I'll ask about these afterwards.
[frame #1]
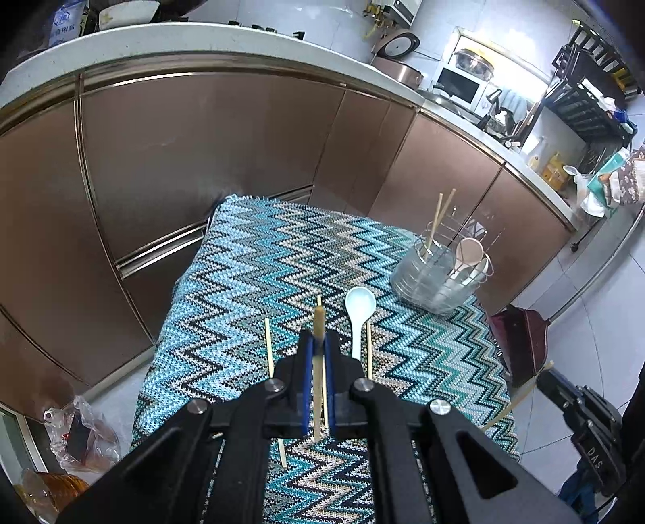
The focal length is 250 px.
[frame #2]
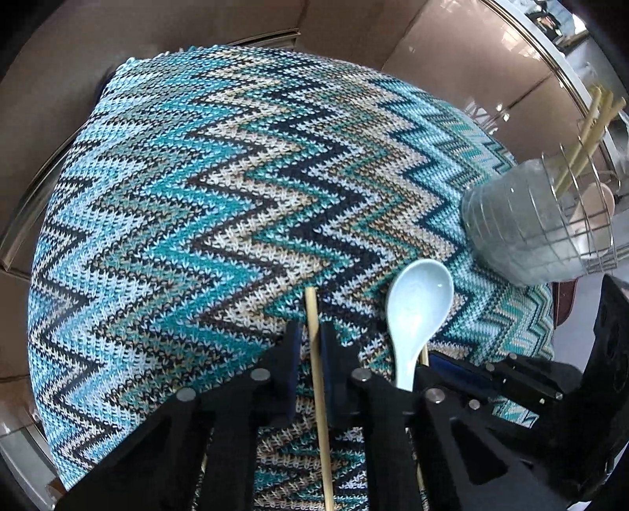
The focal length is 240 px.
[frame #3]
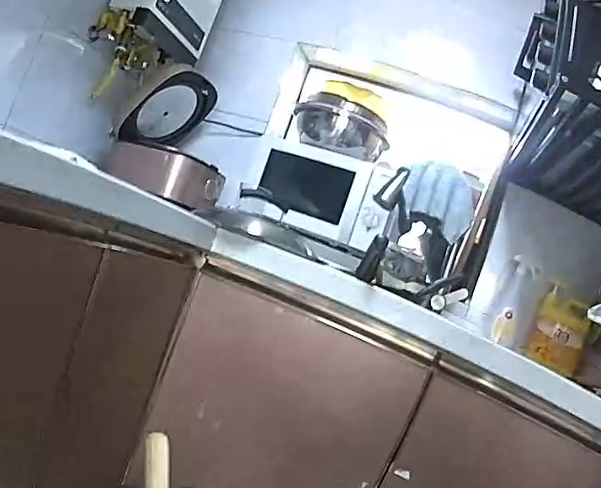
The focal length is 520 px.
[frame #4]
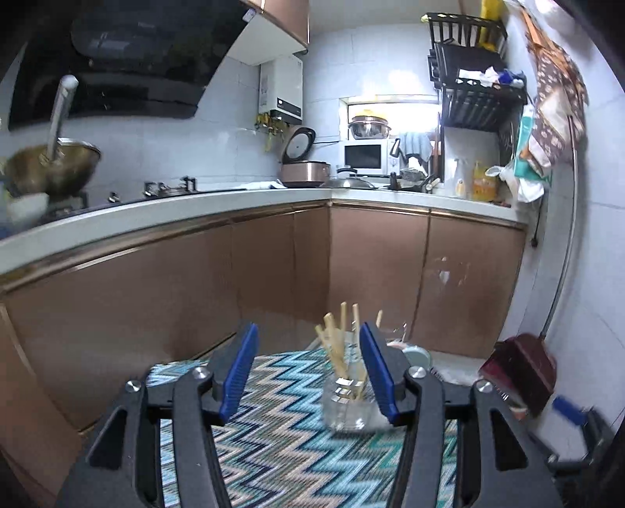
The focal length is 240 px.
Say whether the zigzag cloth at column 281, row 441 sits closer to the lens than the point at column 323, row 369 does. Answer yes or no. yes
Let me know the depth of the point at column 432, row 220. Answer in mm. 875 millimeters
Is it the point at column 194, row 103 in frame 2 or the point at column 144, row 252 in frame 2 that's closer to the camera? the point at column 144, row 252 in frame 2
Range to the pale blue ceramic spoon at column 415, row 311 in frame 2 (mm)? 130 millimeters
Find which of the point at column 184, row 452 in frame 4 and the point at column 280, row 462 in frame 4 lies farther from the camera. the point at column 280, row 462 in frame 4
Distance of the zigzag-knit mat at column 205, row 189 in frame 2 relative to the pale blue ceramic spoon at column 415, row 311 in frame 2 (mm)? 140 millimeters
